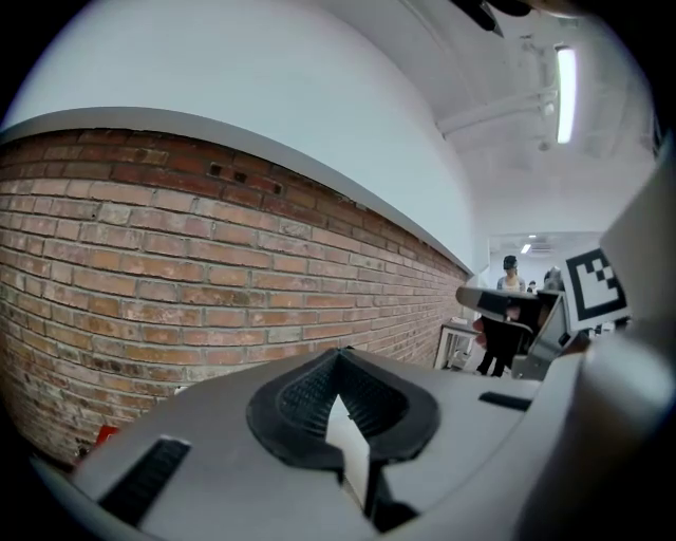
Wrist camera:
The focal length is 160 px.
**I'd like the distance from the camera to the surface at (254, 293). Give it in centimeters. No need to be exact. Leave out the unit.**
44

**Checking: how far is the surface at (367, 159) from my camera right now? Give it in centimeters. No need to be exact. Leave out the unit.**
51

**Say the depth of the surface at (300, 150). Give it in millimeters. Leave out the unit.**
357

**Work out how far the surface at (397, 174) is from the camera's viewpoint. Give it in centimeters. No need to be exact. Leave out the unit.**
63

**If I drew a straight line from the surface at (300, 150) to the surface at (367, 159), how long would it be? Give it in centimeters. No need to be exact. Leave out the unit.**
27

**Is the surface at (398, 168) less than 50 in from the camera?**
Yes

